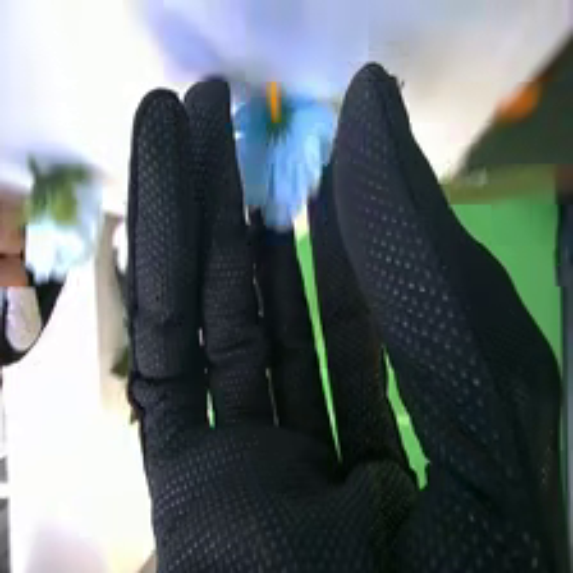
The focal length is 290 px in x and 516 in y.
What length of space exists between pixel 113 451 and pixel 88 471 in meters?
0.265

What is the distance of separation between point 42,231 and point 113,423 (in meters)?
2.881

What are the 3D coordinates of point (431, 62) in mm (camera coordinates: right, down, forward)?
(59, -52, 120)

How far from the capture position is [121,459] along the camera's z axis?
8.579 feet

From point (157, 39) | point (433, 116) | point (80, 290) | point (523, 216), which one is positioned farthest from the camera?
point (80, 290)

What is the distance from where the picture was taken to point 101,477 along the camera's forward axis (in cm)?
254.4

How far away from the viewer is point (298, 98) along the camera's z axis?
0.447 ft

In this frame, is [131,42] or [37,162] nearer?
[131,42]

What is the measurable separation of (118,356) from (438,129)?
294.3 cm

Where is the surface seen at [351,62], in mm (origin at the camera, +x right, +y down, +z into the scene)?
(25, -51, 117)

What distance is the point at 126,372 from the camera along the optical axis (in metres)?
2.635

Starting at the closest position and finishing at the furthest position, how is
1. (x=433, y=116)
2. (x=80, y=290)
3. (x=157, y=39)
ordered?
(x=157, y=39), (x=433, y=116), (x=80, y=290)

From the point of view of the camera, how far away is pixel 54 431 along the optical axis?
268.3 cm

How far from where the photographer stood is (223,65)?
0.376ft

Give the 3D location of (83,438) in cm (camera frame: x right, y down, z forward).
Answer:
(-184.9, 77.8, 256.9)

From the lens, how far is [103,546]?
2583 mm

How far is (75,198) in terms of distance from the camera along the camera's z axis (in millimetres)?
167

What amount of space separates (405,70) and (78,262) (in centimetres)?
18.8

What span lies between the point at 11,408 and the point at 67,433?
0.827m

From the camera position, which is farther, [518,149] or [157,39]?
[518,149]

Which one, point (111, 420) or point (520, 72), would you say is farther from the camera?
point (111, 420)

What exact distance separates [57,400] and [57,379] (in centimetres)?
11.2

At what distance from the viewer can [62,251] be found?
0.540 feet
